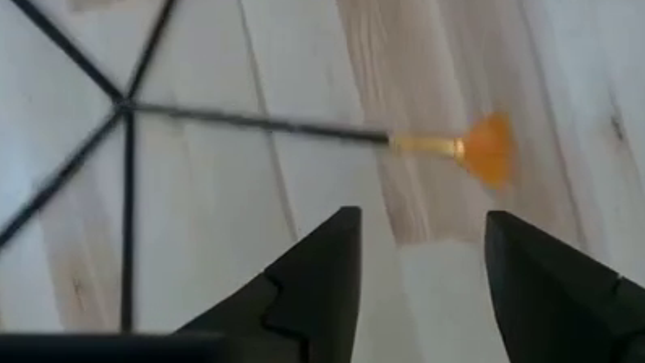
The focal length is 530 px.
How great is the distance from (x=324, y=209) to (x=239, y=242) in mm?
45

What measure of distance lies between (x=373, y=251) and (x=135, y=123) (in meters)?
0.132

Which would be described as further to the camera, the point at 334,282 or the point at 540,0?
the point at 540,0

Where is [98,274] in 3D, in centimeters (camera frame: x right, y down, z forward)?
(-11.1, 4.6, 27.9)

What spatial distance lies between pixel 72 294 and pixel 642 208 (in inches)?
10.71

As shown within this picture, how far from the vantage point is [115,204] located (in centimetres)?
27.3

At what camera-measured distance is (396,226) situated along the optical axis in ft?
0.767

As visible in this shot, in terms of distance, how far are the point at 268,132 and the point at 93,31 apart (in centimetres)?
10.6

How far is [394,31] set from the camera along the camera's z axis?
8.93 inches

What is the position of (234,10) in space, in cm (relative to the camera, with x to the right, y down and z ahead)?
(-4.1, -8.0, 24.8)

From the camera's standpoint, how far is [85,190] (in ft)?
0.911

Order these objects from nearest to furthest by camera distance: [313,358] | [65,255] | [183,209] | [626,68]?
[313,358] → [626,68] → [183,209] → [65,255]

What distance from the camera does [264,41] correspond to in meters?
0.244

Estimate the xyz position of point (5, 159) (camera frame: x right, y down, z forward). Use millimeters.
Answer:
(-163, -12, 290)

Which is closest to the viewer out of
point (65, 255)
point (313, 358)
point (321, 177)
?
point (313, 358)

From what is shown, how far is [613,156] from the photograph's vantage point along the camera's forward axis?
0.205m

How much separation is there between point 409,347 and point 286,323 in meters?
0.188

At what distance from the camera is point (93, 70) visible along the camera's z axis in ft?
0.883

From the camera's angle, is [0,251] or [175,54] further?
[0,251]

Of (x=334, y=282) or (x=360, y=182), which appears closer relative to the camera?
(x=334, y=282)

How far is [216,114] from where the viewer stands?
0.253 m

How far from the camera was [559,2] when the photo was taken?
0.206 meters

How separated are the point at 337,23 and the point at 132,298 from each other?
0.168m
